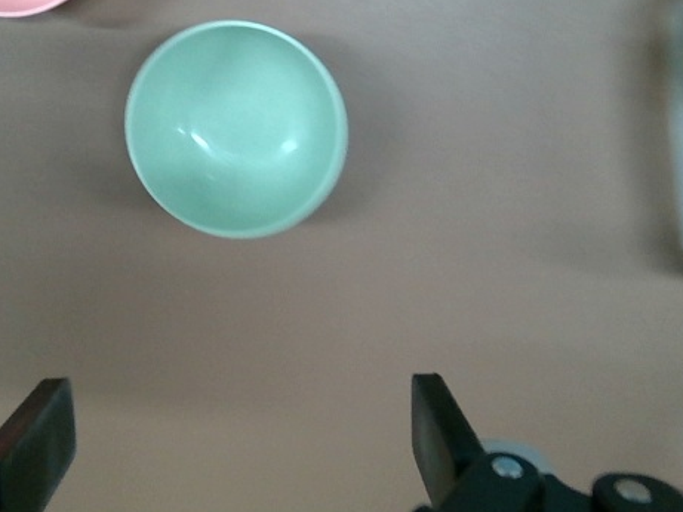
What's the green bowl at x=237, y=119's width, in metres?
Roughly 0.141 metres.

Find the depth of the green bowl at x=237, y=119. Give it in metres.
Roughly 0.403 metres.

